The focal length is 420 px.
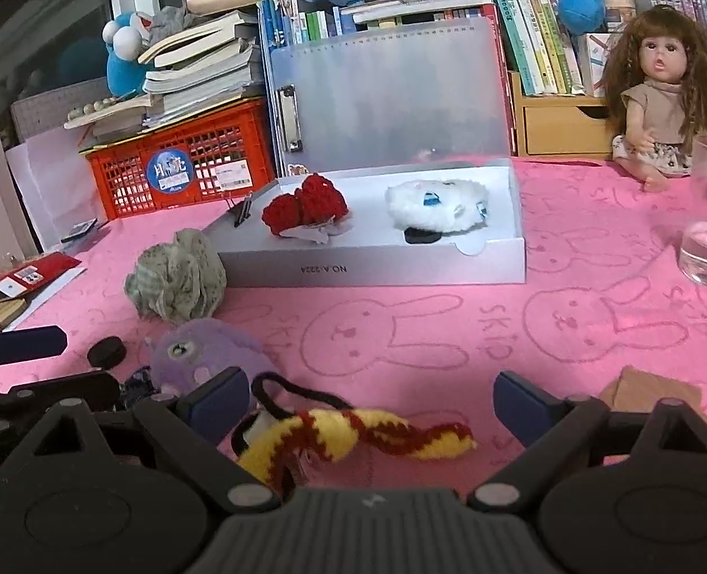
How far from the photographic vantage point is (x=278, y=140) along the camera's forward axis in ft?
2.019

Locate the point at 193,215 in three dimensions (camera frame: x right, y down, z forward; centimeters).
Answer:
(-24.2, -10.6, 60.3)

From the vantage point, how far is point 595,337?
215 millimetres

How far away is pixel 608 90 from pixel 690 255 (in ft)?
1.084

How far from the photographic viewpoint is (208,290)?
12.54 inches

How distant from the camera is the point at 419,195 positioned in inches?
13.45

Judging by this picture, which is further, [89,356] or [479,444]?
[89,356]

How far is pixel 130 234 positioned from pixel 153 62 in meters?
0.281

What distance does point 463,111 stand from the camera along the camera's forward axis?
0.526 metres

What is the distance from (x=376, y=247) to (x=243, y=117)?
402mm

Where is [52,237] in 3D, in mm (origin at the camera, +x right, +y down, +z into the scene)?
(-526, -81, 598)

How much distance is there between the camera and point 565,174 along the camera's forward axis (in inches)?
18.15

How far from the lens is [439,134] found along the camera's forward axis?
54.9 centimetres

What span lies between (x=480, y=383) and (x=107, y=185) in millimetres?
763

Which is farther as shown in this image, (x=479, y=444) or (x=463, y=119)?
(x=463, y=119)

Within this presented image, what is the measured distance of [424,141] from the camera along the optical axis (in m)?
0.558

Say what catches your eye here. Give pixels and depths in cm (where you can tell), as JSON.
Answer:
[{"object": "doll", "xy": [659, 98], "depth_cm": 38.3}, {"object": "white box", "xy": [380, 268], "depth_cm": 30.2}, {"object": "brown card", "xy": [653, 393]}]

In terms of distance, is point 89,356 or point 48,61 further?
point 48,61
